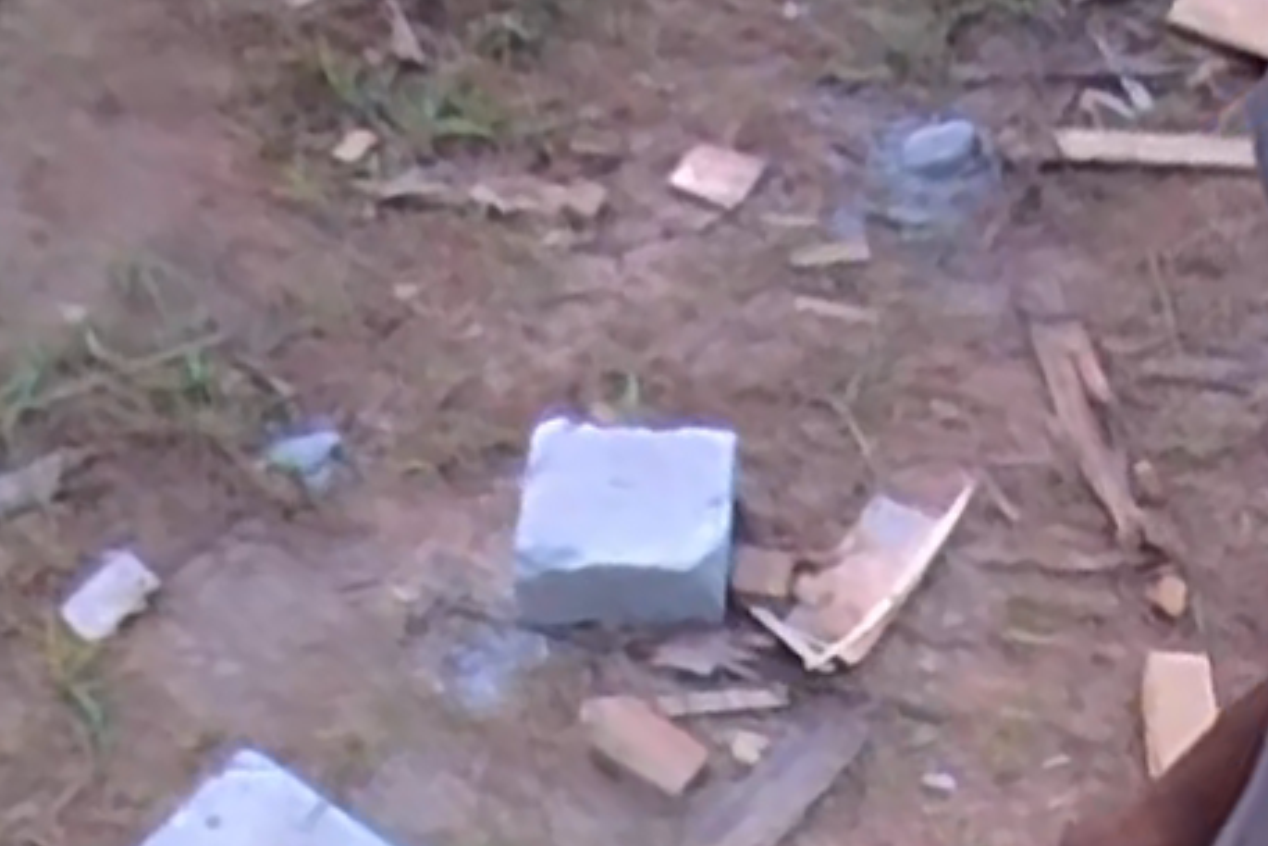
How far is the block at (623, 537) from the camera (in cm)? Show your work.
Endpoints: (513, 528), (734, 528)
Physical size ~ 21.0 cm
Apparent size = 734 - 513 = 221 px
Focal length ~ 1880 px
Depth = focal length * physical size / apparent size = 1880 * 21.0 / 221 = 178.6 cm
